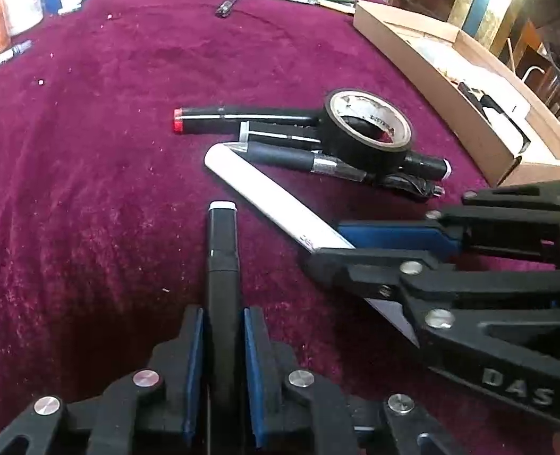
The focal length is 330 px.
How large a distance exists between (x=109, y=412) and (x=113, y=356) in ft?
0.181

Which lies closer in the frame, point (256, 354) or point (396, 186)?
point (256, 354)

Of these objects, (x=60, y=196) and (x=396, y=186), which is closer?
(x=60, y=196)

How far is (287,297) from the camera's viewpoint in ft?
0.461

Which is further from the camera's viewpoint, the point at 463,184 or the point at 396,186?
the point at 463,184

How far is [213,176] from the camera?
0.558 feet

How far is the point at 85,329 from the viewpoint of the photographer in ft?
0.361

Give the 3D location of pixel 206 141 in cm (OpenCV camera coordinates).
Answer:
(-4.2, -5.1, 18.5)

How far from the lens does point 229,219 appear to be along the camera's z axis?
5.45 inches

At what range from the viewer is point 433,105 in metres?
0.277

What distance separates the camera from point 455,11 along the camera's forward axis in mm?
1642

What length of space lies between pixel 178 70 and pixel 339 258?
0.637ft

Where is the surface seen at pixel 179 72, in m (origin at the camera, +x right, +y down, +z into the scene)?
(-0.074, -0.121, 0.226)

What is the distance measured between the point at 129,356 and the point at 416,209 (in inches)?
6.84

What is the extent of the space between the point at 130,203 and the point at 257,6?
0.353m

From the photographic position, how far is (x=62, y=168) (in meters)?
0.152

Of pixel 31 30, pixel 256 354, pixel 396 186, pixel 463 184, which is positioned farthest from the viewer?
pixel 31 30

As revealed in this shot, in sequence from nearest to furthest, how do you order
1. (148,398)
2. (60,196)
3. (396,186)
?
(148,398) < (60,196) < (396,186)

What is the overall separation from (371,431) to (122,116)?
0.210m

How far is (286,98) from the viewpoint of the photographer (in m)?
0.230

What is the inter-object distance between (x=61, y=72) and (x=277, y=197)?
0.714ft

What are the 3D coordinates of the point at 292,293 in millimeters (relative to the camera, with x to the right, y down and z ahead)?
(6, 29, 142)

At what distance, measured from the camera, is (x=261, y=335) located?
9.9cm
